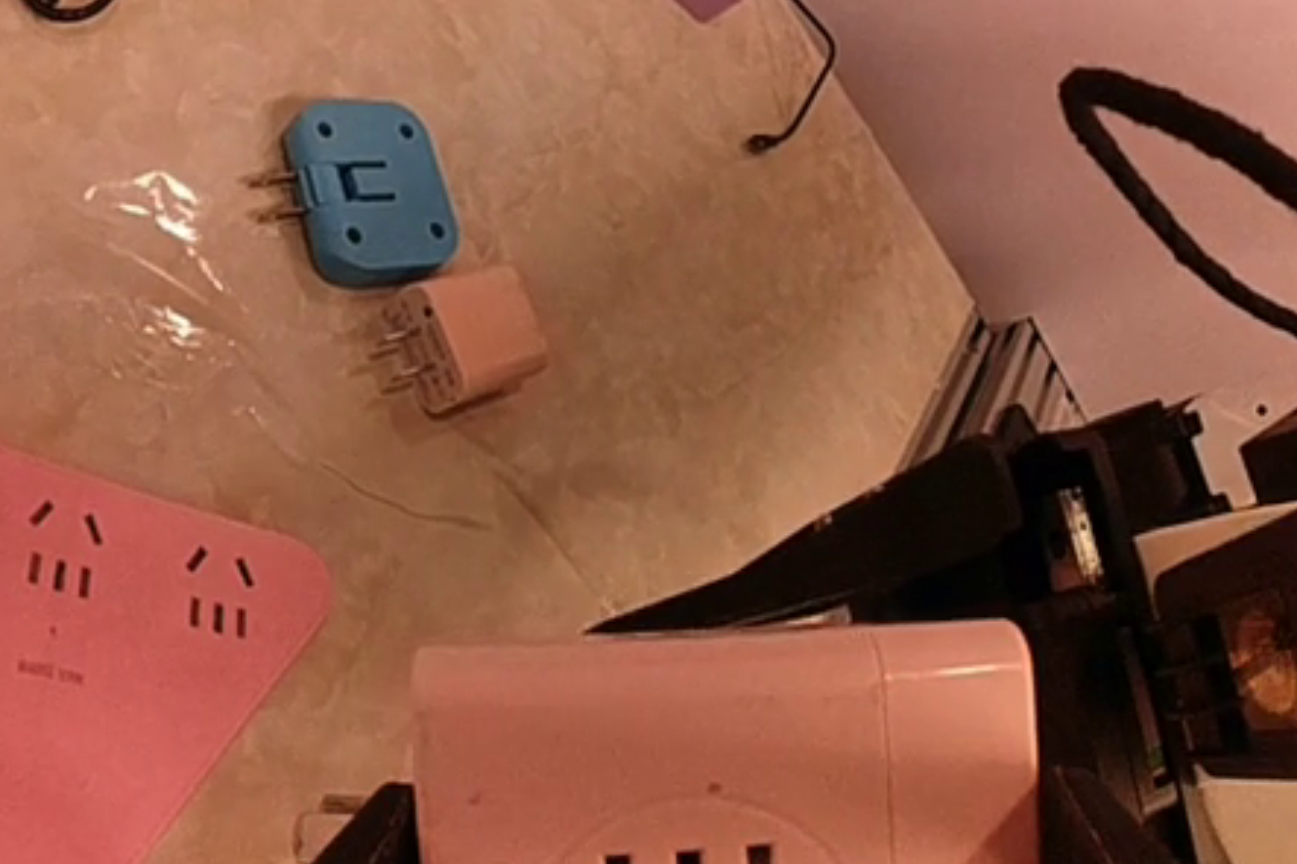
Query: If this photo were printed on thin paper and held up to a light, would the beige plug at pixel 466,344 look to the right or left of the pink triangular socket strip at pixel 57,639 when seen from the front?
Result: right
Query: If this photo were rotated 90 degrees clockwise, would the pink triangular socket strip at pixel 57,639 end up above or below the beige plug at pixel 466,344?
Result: above
